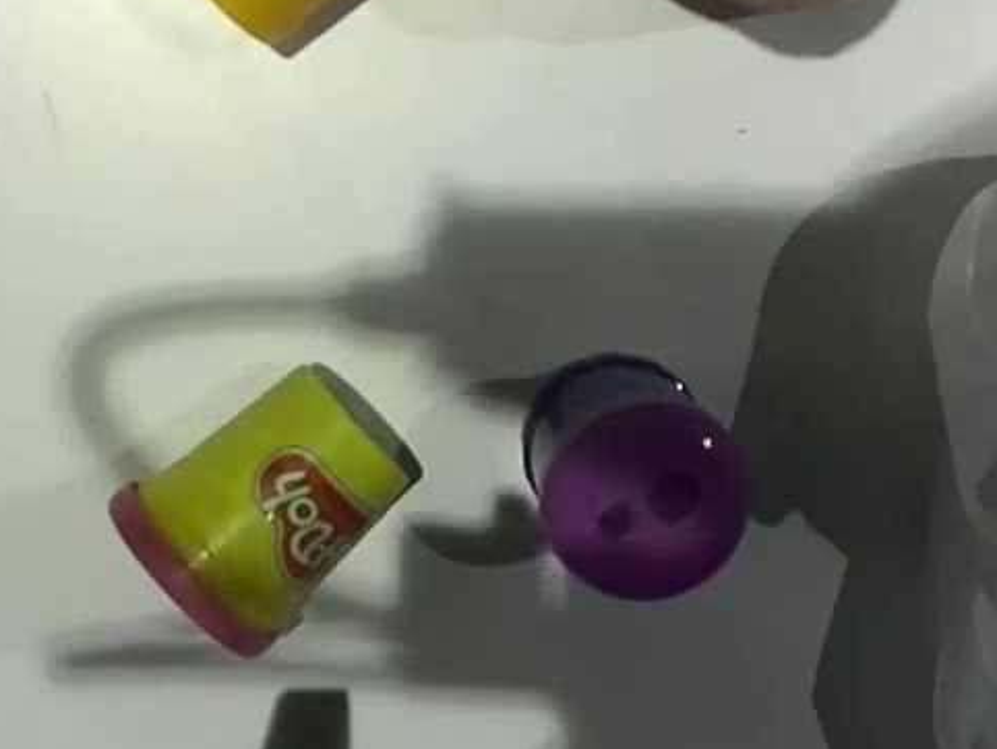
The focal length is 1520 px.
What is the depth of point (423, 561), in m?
0.39
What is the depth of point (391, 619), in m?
0.39
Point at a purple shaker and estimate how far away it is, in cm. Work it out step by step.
Pixel: (629, 452)
Opposite edges: (538, 503), (736, 447)
Size in the image = √((736 - 538)² + (503 - 447)²) = 206 px
True size ≈ 4.3 cm
Depth = focal length × true size / size in the image = 1520 × 4.3 / 206 = 31.7 cm
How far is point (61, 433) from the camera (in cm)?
37.0
